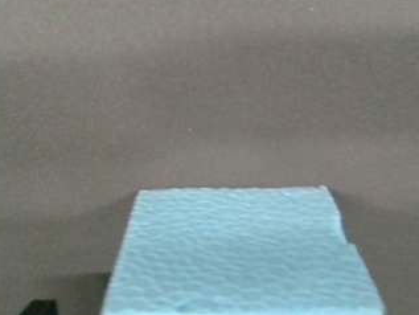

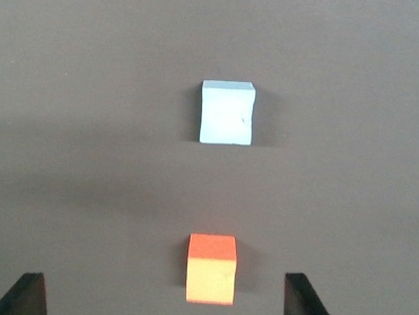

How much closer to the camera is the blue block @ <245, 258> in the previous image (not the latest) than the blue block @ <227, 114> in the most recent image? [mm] 331 millimetres
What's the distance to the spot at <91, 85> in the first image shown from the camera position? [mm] 142 millimetres
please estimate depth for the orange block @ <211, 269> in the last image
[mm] 509 millimetres
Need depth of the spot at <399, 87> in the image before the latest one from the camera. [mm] 143 millimetres
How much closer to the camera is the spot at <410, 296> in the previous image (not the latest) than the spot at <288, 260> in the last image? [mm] 401 millimetres
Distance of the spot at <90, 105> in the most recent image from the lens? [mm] 507 millimetres
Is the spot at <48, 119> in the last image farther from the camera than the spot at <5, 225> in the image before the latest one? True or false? true
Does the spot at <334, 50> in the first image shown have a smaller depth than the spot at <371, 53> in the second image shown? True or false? true
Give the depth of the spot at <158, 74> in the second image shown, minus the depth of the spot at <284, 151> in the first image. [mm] 344 millimetres
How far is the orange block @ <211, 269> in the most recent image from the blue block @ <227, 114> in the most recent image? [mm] 196 millimetres
